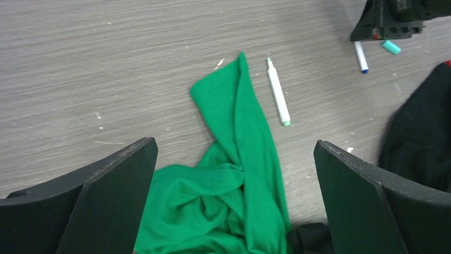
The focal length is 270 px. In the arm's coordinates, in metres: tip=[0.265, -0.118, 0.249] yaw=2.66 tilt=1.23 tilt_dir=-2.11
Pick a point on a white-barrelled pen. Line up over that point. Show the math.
White-barrelled pen: pixel (272, 73)
Going straight down, the gripper lands at: (207, 183)
Gap right in the picture ≈ 0.096 m
Gap up in the picture ≈ 0.170 m
Picture right, in the arm's axes = (cos(yaw), sin(yaw)) = (cos(2.66), sin(2.66)) = (-0.886, 0.463)
Picture up, in the arm's axes = (-sin(yaw), cos(yaw)) = (-0.463, -0.886)
Move = gap right × picture right + gap up × picture up = 0.096 × (-0.886, 0.463) + 0.170 × (-0.463, -0.886) = (-0.164, -0.106) m
Goal = tip + move = (0.265, -0.118) + (-0.164, -0.106) = (0.101, -0.224) m
Length of the move = √((-0.164)² + (-0.106)²) = 0.195 m
Lined up to begin with (within 0.02 m)? 0.195 ≥ 0.02, so no
